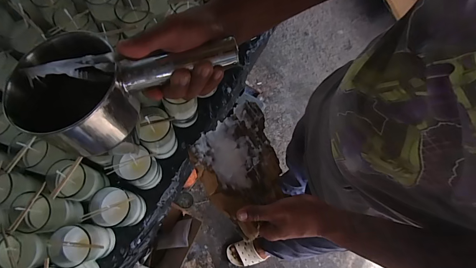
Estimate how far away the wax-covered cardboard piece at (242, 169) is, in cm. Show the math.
Endpoints: (219, 123), (258, 235)
Physical size ≈ 18.0 cm
Size in the image = √((258 - 219)² + (235 - 123)²) = 119 px
Focal length ≈ 280 px
Distance = focal length · physical size / size in the image = 280 · 18.0 / 119 = 42.4 cm
